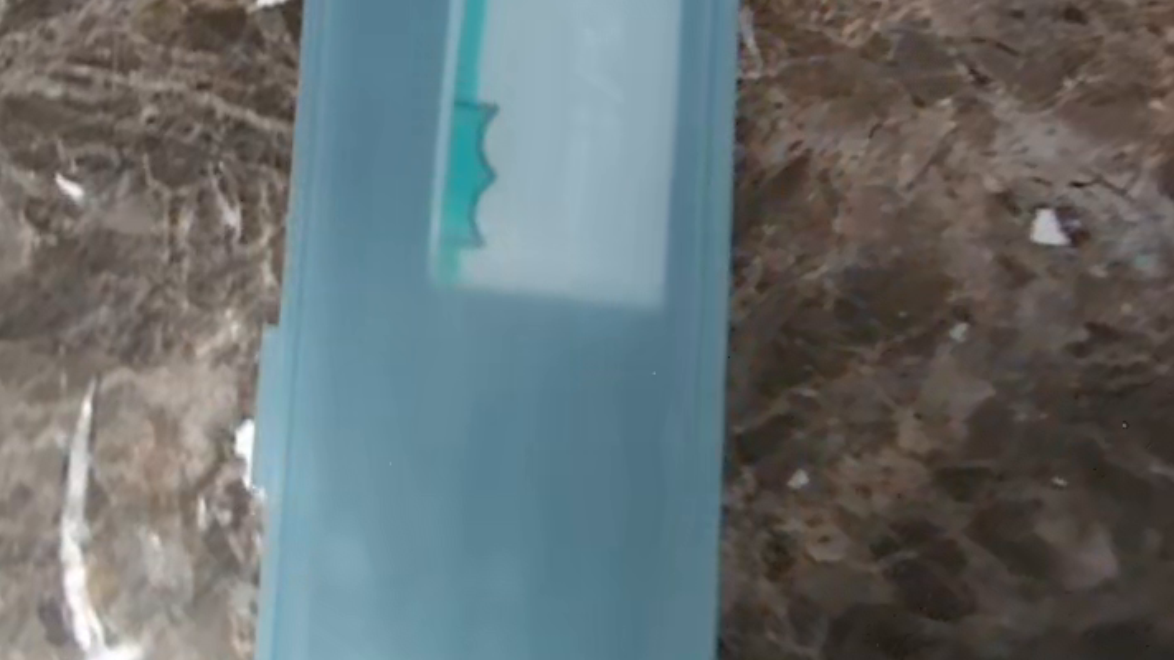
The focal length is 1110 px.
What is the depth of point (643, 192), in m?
0.187
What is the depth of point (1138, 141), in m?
0.199
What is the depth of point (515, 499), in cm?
18.4
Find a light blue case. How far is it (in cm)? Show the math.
Location: (491, 383)
Endpoints: (256, 462), (719, 477)
Size in the image = sqrt((719 - 256)^2 + (477 - 462)^2) = 463 px
True size ≈ 7.9 cm
Distance = focal length * true size / size in the image = 1110 * 7.9 / 463 = 18.9 cm
